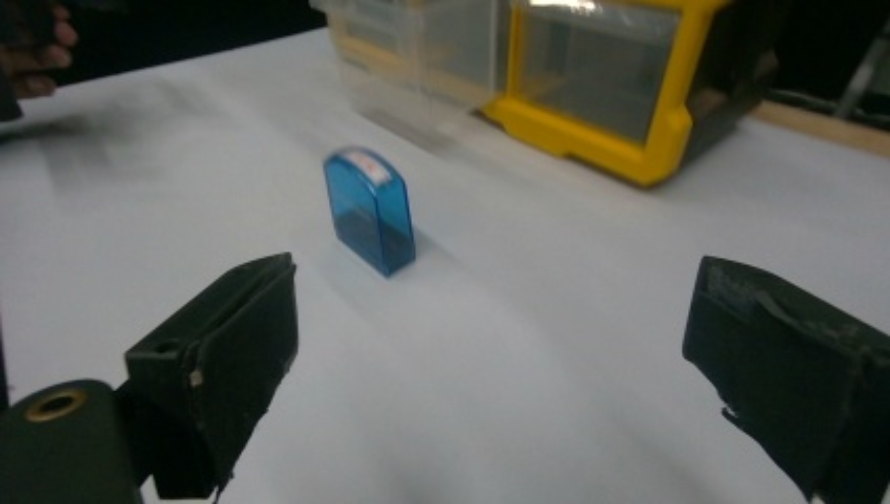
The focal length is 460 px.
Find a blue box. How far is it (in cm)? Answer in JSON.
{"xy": [366, 183], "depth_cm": 21.8}
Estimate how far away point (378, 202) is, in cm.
21.9
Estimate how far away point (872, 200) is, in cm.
28.5
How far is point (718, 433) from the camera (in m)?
0.179
